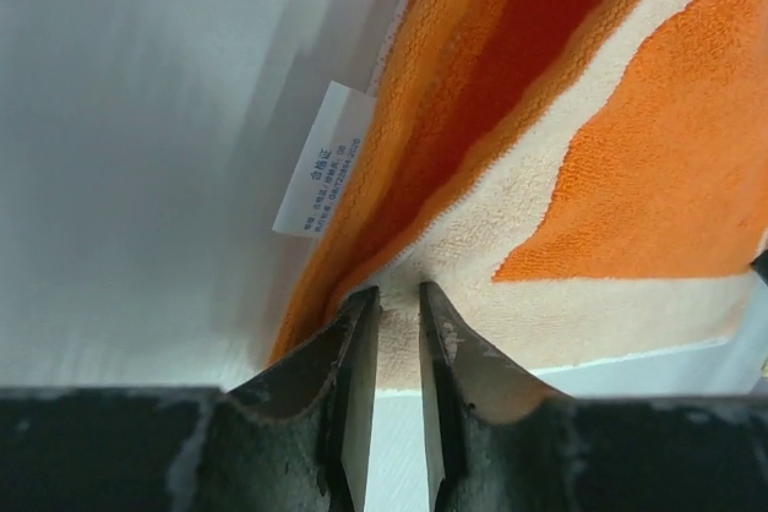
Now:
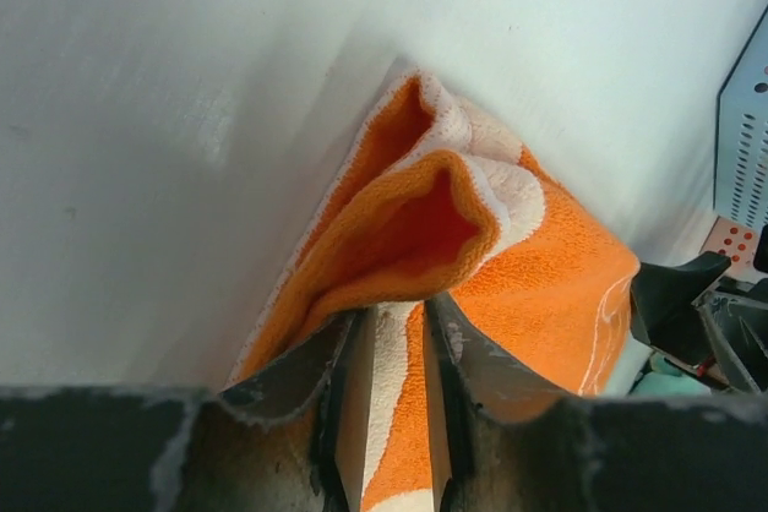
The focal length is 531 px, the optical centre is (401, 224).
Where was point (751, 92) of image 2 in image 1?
out of view
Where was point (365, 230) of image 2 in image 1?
moved
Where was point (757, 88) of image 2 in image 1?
out of view
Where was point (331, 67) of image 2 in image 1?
out of view
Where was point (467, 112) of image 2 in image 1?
out of view
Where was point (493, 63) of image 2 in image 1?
out of view
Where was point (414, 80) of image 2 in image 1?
out of view
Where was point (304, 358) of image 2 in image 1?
on the gripper
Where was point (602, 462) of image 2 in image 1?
on the gripper
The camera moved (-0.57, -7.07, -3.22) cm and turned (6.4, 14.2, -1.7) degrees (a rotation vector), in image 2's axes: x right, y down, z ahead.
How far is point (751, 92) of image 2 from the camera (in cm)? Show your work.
Match in image 1: out of view, so can't triangulate
Depth by eye ~ 37.0 cm
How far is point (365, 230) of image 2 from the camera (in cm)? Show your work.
Match in image 1: it moved, so can't triangulate
Depth by eye ~ 12.5 cm
